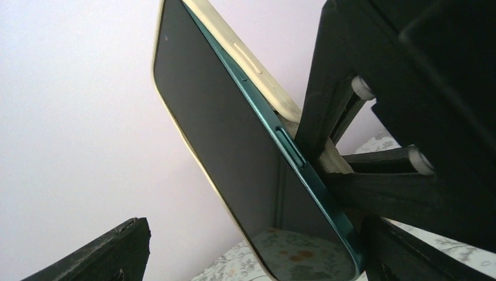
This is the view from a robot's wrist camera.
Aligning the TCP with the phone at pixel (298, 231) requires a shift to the right.
